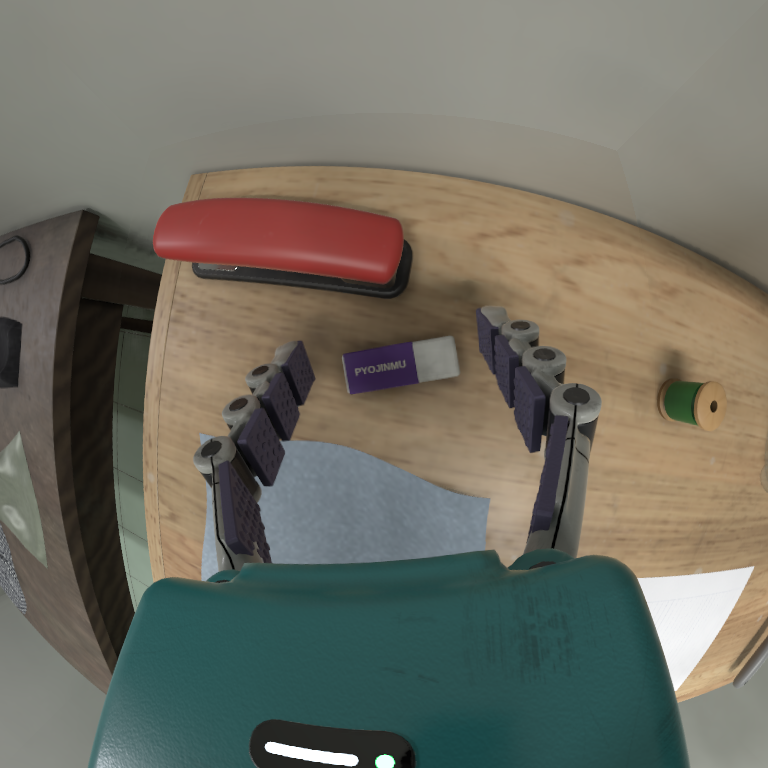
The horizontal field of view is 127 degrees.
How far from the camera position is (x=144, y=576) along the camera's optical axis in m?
1.209

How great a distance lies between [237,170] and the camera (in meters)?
0.202

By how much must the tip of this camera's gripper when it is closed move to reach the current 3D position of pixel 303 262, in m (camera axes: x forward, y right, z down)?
(-0.001, -0.040, -0.044)

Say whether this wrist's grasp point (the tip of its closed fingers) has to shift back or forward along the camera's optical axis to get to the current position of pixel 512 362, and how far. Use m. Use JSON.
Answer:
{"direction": "back", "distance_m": 0.039}

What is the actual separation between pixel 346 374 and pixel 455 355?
0.059 m

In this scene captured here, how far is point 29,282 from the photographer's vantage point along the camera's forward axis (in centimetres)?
27.2

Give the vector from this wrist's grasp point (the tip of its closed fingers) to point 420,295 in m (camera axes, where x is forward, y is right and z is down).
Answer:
(0.041, 0.018, -0.039)

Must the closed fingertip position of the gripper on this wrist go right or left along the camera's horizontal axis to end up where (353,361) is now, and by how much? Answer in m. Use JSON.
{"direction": "left", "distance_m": 0.020}

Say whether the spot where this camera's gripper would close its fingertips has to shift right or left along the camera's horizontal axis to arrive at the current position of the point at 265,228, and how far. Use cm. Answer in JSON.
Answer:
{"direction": "left", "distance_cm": 5.8}

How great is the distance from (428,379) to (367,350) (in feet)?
0.118

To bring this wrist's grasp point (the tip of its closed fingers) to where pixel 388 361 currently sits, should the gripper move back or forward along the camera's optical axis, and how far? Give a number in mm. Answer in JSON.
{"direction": "forward", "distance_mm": 34}

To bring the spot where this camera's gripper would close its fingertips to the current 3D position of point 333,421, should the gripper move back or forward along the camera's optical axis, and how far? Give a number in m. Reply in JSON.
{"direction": "forward", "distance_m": 0.052}

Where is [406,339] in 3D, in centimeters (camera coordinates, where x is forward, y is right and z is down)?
(19.3, 1.3, -2.5)

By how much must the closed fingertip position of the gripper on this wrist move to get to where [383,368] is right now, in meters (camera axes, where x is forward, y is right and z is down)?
(0.035, -0.003, 0.003)

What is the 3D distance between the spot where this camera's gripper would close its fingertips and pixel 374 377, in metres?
0.037

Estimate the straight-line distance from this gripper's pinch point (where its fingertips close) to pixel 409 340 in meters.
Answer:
0.047

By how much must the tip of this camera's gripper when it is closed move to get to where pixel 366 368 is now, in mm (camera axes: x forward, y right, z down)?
(36, -13, 3)

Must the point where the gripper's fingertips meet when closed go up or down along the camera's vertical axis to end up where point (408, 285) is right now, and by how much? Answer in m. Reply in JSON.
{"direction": "up", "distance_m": 0.045}

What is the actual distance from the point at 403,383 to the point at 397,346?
0.065 ft

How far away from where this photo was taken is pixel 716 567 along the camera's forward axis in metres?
0.166
